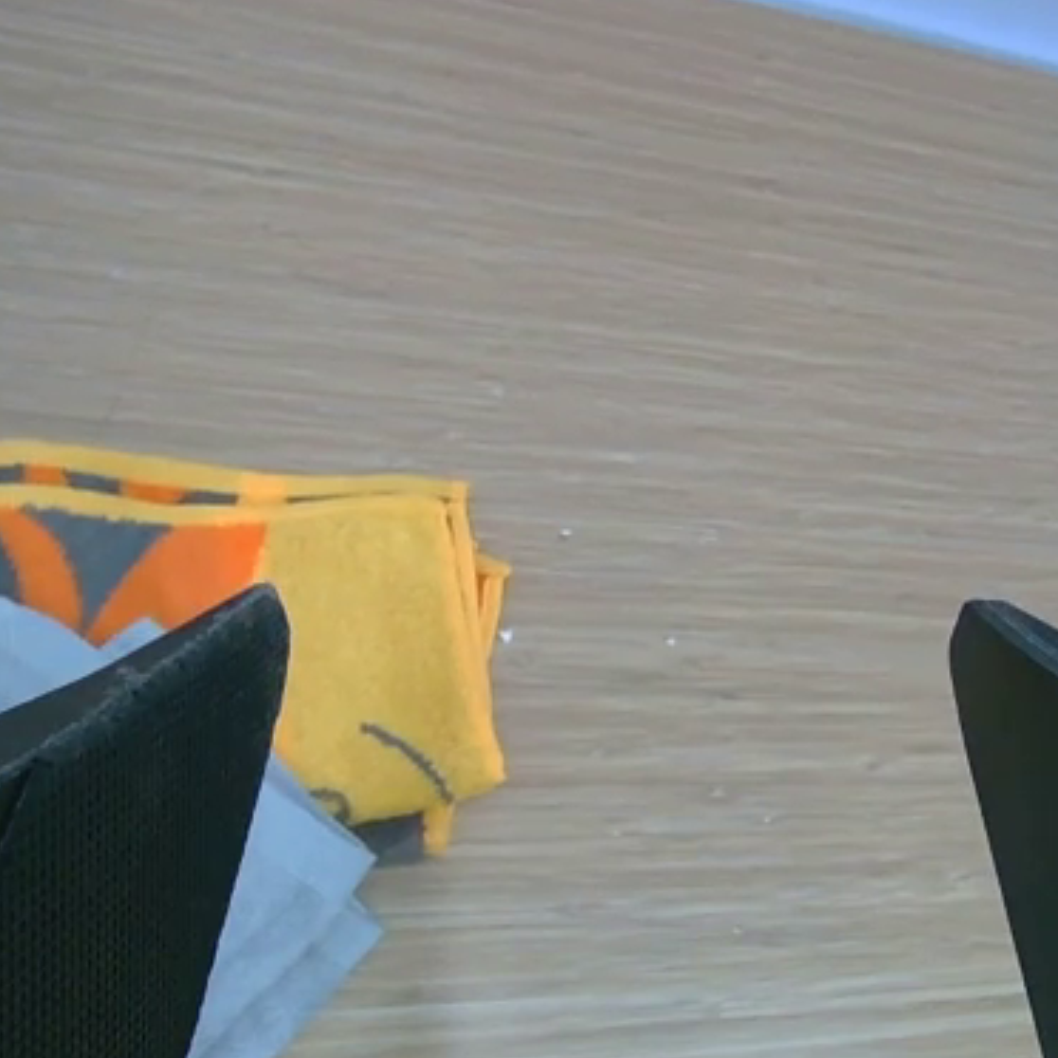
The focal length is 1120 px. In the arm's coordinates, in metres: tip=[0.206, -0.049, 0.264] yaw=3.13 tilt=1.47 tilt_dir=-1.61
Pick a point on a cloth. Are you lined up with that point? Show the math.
Cloth: pixel (294, 931)
Where the gripper would land, going straight down: (396, 970)
Error right in the picture ≈ -0.033 m
Error up in the picture ≈ 0.005 m
Picture right, in the arm's axes = (cos(yaw), sin(yaw)) = (cos(3.13), sin(3.13)) = (-1.000, 0.012)
Picture up, in the arm's axes = (-sin(yaw), cos(yaw)) = (-0.012, -1.000)
Move = error right × picture right + error up × picture up = -0.033 × (-1.000, 0.012) + 0.005 × (-0.012, -1.000) = (0.033, -0.005) m
New position = tip + move = (0.206, -0.049) + (0.033, -0.005) = (0.239, -0.054) m
Length of the move = √(0.033² + (-0.005)²) = 0.033 m
Lined up (within 0.02 m)? 0.033 ≥ 0.02, so no
